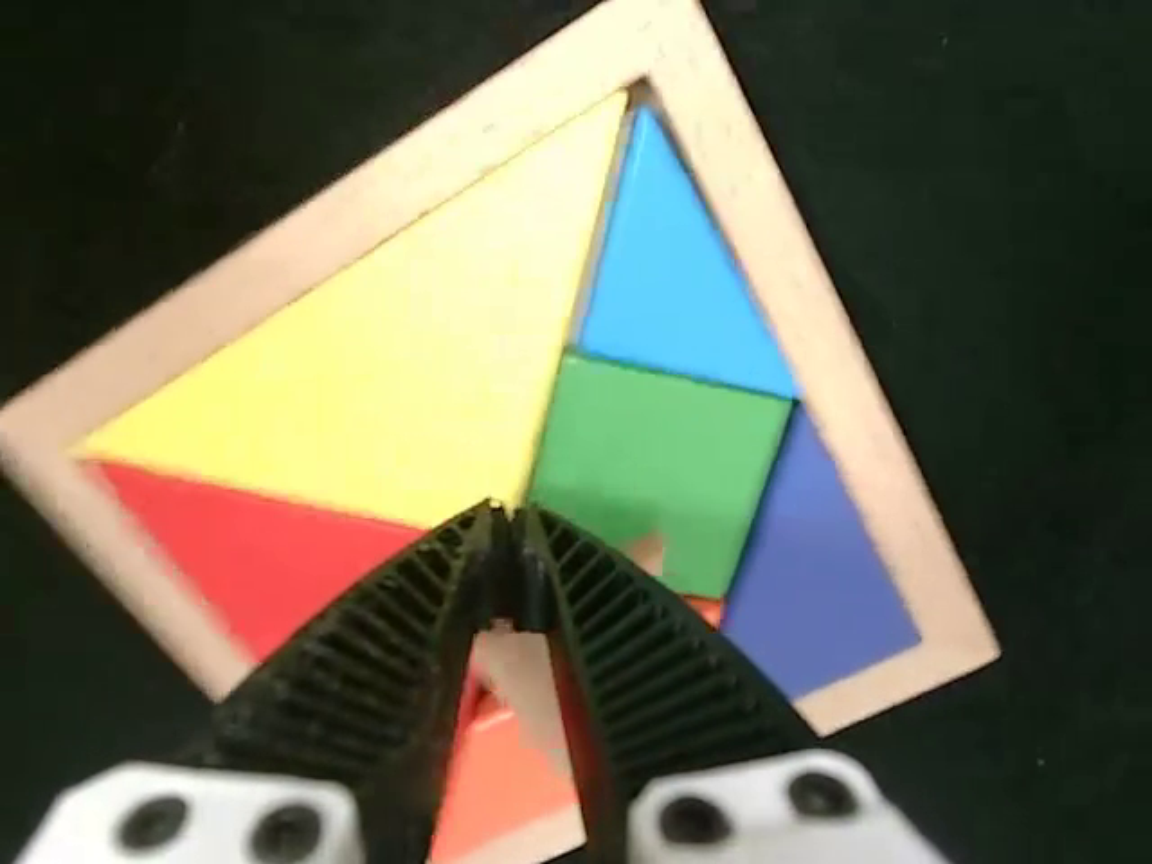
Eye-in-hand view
The green square width? I need it in millimetres. Tell me briefly. About 35 mm.
Depth estimate for the red triangle at x=270, y=562, please. I need it in millimetres. Tell me briefly. Close to 136 mm.
